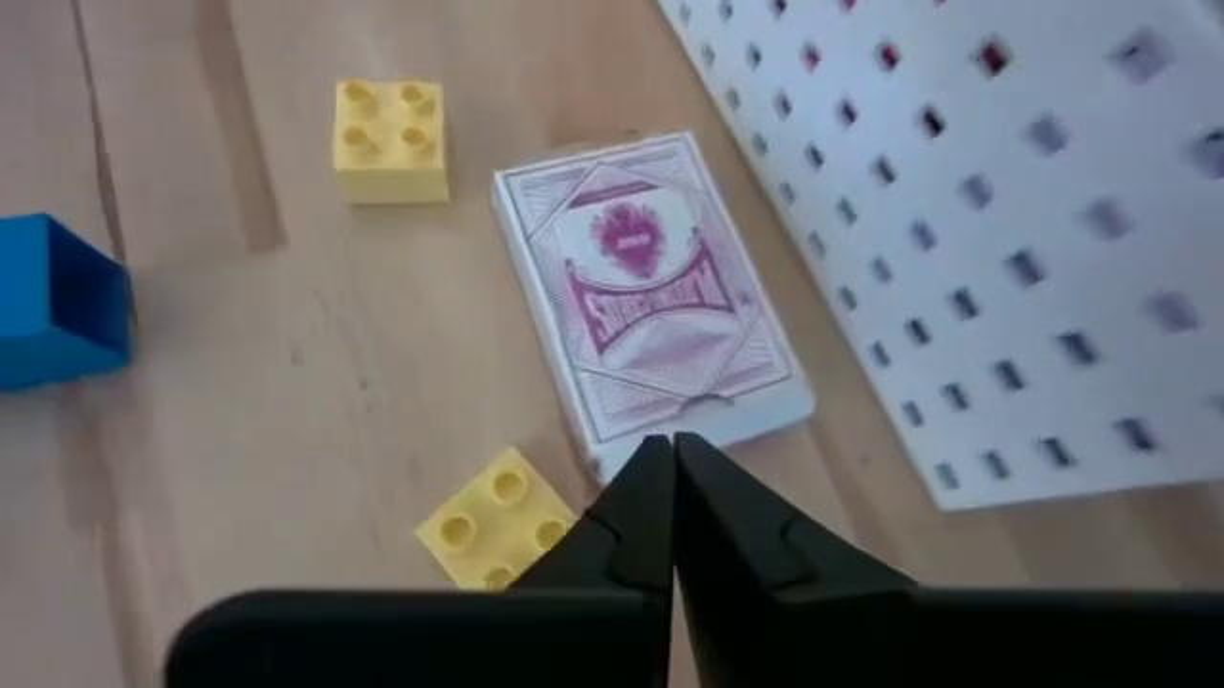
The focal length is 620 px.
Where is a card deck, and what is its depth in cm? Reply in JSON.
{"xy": [651, 297], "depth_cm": 17.8}
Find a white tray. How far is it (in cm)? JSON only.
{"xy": [995, 228], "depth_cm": 13.8}
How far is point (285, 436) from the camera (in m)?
0.169
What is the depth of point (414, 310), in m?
0.186
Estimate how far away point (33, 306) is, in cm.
14.0
